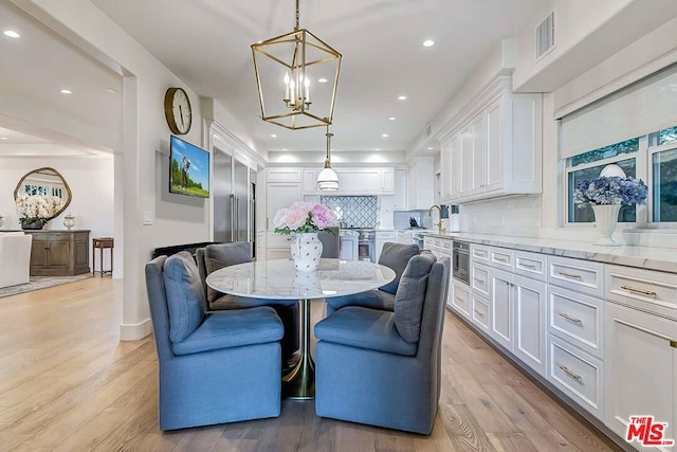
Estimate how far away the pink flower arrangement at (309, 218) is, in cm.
223.0
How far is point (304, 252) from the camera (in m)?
2.318
